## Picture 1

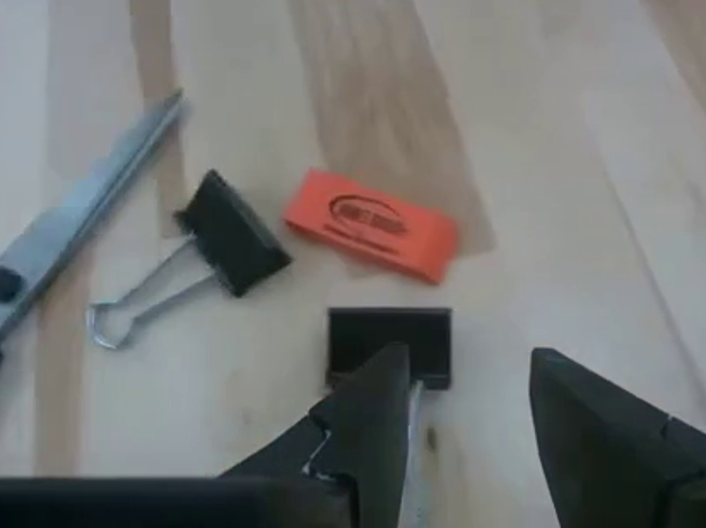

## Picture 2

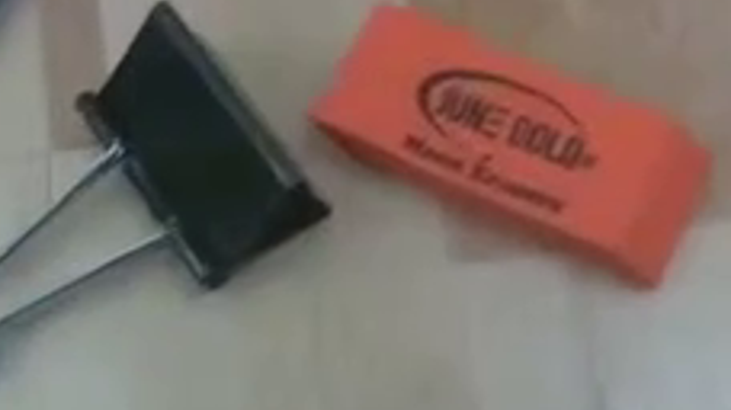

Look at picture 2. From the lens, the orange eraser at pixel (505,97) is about fourteen centimetres away.
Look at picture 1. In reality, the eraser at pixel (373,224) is two centimetres wide.
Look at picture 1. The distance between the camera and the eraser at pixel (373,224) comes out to sixteen centimetres.
